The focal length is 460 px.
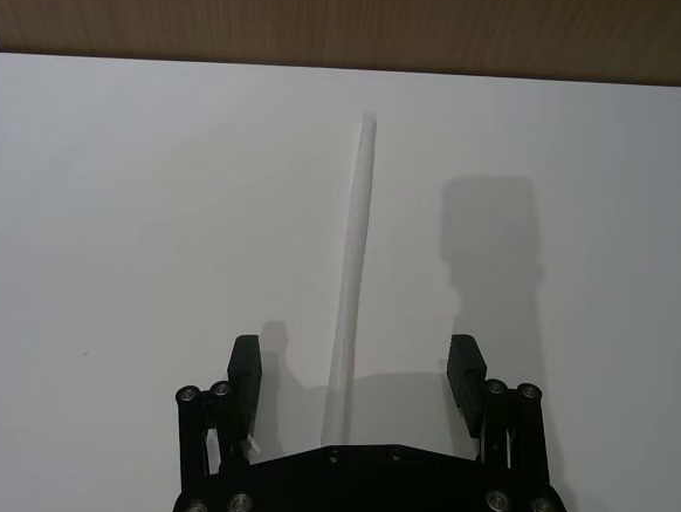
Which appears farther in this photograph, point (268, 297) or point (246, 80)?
point (246, 80)

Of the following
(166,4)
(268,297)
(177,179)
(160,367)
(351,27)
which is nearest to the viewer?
(160,367)

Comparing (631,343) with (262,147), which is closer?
(631,343)

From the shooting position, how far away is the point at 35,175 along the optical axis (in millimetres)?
236

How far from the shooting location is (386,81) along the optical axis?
1.100 ft

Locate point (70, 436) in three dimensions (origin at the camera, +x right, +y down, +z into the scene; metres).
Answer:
(-0.094, 0.063, 0.158)

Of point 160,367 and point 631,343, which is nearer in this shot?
point 160,367

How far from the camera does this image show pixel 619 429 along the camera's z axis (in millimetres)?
182

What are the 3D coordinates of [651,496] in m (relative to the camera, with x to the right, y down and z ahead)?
(0.113, 0.087, 0.166)

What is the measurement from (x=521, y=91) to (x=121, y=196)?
0.292 metres

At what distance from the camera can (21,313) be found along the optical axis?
0.609 ft

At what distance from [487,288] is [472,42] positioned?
0.701 ft

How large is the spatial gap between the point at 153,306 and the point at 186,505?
0.104 metres

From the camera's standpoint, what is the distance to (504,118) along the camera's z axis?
323 millimetres

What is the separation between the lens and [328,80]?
326mm

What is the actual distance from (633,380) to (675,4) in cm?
30.2

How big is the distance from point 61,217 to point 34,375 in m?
0.083

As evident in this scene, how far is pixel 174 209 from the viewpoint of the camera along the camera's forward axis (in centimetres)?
23.2

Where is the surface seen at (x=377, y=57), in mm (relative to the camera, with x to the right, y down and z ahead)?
(27, -147, 341)

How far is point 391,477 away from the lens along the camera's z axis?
11.5 cm

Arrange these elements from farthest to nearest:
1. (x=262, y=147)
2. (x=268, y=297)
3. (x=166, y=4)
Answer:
(x=166, y=4)
(x=262, y=147)
(x=268, y=297)

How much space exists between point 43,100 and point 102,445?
22.1cm

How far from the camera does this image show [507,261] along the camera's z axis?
0.769 ft
